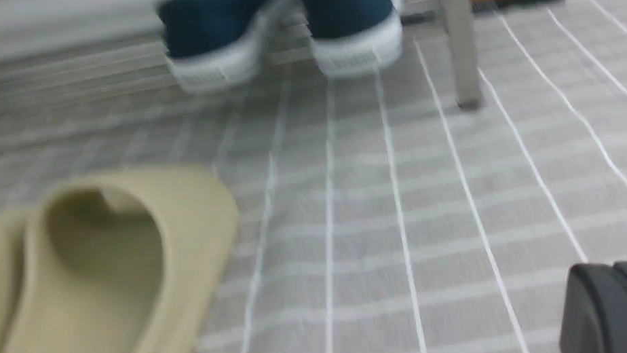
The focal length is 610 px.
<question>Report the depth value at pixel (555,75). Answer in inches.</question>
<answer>21.2 in</answer>
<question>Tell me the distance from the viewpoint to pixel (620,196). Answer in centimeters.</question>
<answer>37.6 cm</answer>
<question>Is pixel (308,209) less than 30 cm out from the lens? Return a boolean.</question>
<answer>False</answer>
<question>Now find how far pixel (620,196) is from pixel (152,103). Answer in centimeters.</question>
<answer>54.3 cm</answer>
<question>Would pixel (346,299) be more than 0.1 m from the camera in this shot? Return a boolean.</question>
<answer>True</answer>
